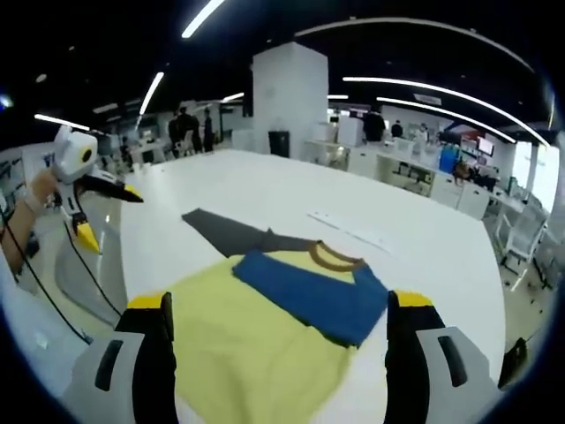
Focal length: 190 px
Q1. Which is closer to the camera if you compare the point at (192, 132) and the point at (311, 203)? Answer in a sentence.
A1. Of the point at (192, 132) and the point at (311, 203), the camera is closer to the point at (311, 203).

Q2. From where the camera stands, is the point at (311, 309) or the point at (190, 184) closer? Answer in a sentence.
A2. Of the point at (311, 309) and the point at (190, 184), nearest the camera position is the point at (311, 309).

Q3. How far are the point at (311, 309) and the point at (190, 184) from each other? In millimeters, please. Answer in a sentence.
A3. The point at (190, 184) lies at a distance from the point at (311, 309) of about 887 millimeters.

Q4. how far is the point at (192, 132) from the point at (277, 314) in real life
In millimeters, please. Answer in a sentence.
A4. distance from the point at (277, 314) to the point at (192, 132) is roughly 5263 millimeters

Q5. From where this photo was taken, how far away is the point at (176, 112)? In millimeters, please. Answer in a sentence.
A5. The camera is separated from the point at (176, 112) by 4116 millimeters.

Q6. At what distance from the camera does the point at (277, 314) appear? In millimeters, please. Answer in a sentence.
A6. Seen from the camera, the point at (277, 314) lies at a depth of 287 millimeters.

